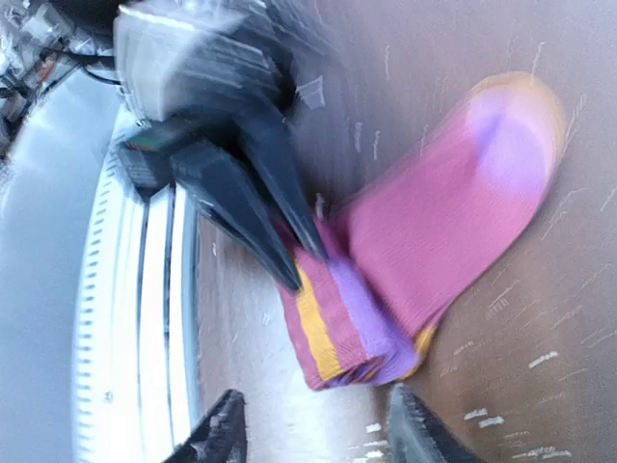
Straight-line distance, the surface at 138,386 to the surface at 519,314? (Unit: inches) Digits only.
10.0
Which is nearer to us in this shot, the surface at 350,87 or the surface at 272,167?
surface at 272,167
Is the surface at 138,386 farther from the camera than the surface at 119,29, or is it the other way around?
surface at 138,386
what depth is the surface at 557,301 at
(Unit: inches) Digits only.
5.9
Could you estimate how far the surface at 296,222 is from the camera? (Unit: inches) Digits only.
6.1
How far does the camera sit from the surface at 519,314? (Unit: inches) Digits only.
6.1
